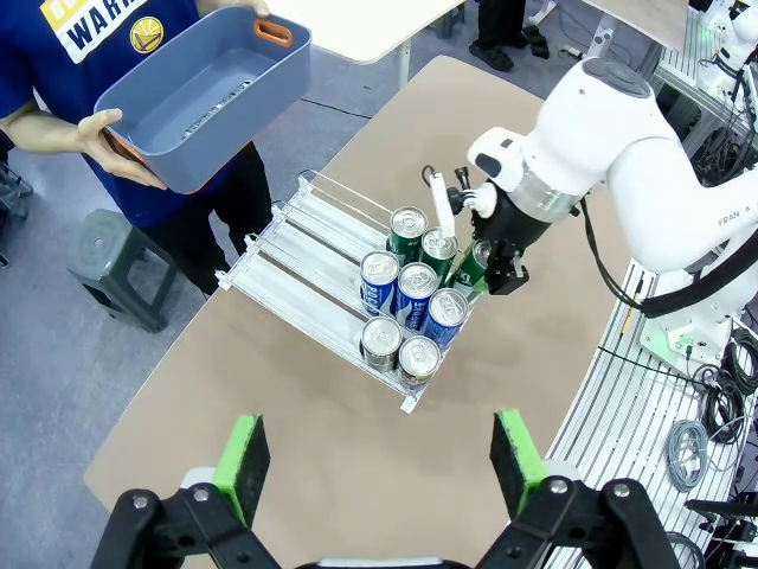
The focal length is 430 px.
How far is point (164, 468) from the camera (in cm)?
57.3
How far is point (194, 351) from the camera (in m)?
0.650
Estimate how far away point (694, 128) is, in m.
1.333
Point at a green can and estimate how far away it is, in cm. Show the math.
Location: (409, 219)
Endpoints: (390, 233), (420, 239)
Size in pixels = √((420 − 390)² + (239 − 233)²) = 31 px
Real size ≈ 4.2 cm
Depth = focal length × real size ÷ size in pixels = 430 × 4.2 ÷ 31 = 58.3 cm
